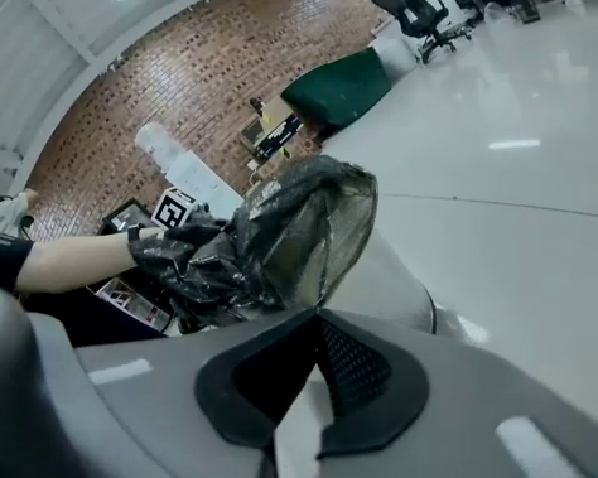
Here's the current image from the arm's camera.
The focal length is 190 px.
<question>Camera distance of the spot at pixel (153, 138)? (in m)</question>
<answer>1.254 meters</answer>
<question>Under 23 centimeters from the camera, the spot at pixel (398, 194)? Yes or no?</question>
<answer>no</answer>
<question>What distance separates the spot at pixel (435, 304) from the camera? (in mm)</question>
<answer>276 millimeters</answer>
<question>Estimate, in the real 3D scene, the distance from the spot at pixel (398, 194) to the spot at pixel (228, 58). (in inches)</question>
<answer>92.5 inches</answer>
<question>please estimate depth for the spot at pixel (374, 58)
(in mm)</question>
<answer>1376 millimeters</answer>
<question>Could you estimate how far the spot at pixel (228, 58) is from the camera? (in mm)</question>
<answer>1503 millimeters</answer>
